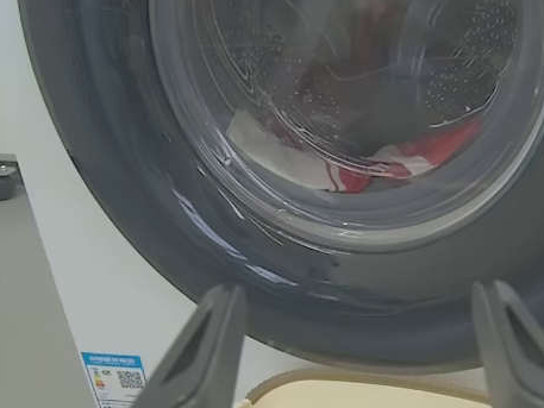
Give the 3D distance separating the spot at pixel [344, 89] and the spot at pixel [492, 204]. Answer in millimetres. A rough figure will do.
Straight line: 158 mm.
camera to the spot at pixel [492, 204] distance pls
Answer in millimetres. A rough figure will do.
About 437 mm from the camera.
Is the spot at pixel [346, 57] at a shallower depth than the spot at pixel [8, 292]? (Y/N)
Y
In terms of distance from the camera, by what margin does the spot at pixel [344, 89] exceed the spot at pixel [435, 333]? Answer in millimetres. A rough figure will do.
77 mm.
